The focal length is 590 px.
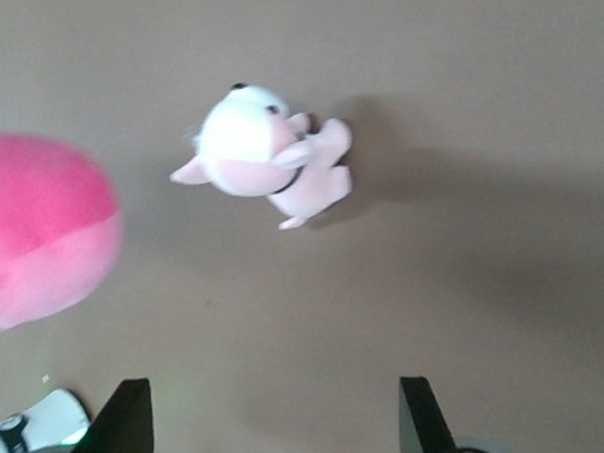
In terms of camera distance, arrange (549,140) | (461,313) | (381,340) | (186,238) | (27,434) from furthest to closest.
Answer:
(27,434) → (186,238) → (381,340) → (461,313) → (549,140)

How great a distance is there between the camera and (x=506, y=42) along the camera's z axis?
21.66 inches

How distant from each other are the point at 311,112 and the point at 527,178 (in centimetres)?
26.5

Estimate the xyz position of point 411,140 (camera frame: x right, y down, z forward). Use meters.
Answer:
(0.120, -0.094, 0.630)

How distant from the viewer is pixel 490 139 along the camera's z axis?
0.580 metres

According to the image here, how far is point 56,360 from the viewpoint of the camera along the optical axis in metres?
1.164

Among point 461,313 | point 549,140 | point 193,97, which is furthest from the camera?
point 193,97

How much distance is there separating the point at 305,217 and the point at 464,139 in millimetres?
204

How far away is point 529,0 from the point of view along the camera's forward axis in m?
0.530

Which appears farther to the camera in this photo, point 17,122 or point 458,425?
point 17,122

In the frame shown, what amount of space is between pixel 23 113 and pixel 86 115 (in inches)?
7.82

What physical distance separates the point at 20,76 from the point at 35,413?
61.6 centimetres

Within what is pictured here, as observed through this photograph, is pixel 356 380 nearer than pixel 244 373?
Yes

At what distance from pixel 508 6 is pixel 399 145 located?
18.0 centimetres

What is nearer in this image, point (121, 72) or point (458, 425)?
point (458, 425)

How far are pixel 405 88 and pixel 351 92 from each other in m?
0.068

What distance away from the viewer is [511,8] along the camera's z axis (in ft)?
1.774

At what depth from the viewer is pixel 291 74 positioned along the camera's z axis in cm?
70.6

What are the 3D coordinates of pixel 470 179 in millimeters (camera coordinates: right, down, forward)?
(175, -49, 600)

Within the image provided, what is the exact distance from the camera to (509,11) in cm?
54.2

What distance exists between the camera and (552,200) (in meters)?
0.557

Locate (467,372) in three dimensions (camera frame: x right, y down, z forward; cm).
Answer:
(18.2, 16.0, 64.8)

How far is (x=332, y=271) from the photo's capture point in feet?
2.388
